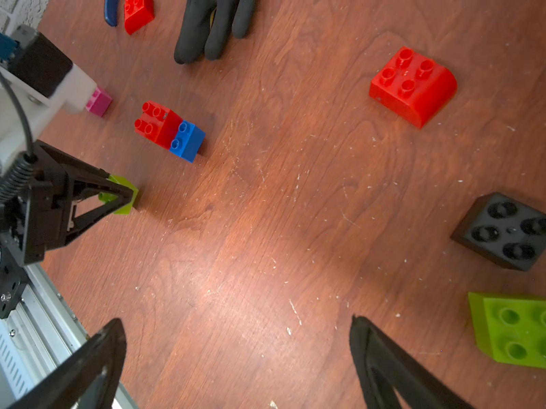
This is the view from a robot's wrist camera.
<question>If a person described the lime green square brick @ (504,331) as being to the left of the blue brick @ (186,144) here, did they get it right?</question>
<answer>no</answer>
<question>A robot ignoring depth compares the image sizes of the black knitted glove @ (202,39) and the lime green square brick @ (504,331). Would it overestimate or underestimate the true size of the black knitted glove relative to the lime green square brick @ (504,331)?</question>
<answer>underestimate</answer>
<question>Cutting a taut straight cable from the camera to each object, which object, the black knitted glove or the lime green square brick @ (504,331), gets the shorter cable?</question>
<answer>the lime green square brick</answer>
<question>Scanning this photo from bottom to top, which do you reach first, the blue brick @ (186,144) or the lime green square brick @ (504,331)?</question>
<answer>the lime green square brick</answer>
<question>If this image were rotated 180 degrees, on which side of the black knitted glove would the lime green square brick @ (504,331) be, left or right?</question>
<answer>left</answer>
